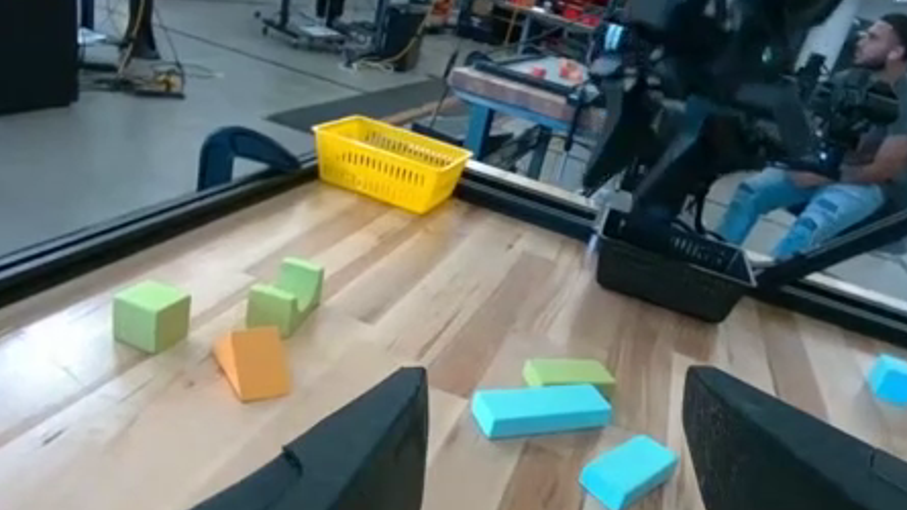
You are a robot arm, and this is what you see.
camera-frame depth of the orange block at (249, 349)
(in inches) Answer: 15.0
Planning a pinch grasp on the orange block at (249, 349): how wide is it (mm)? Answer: 35
